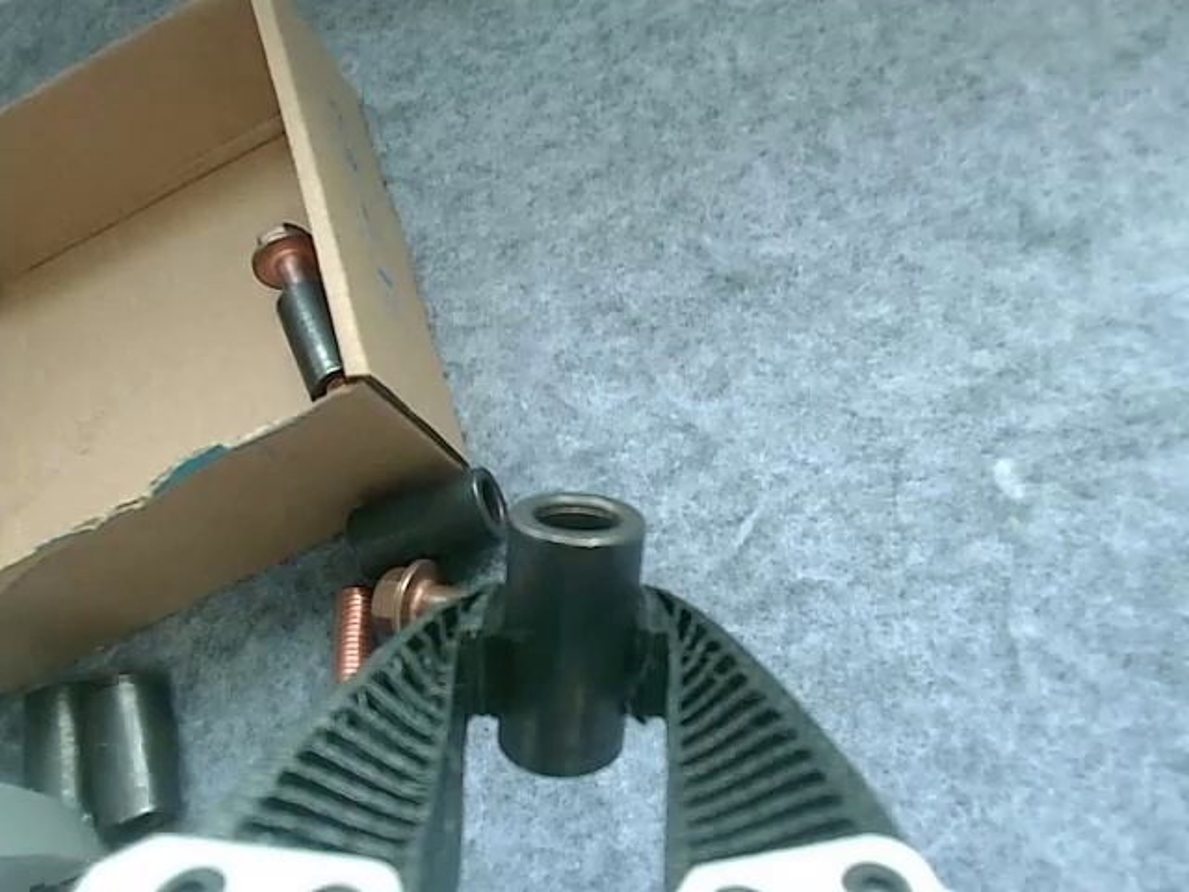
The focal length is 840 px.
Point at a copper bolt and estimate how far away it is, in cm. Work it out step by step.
Pixel: (411, 590)
Edges: (372, 613), (437, 577)
Span in pixels = √((437 - 372)² + (613 - 577)²) = 74 px
Physical span ≈ 1.6 cm
Distance = focal length × physical span / span in pixels = 840 × 1.6 / 74 = 18.2 cm
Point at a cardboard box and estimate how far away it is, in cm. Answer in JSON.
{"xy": [155, 404], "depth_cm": 25.0}
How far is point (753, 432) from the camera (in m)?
0.193
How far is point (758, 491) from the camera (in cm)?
18.7
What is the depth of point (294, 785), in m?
0.080
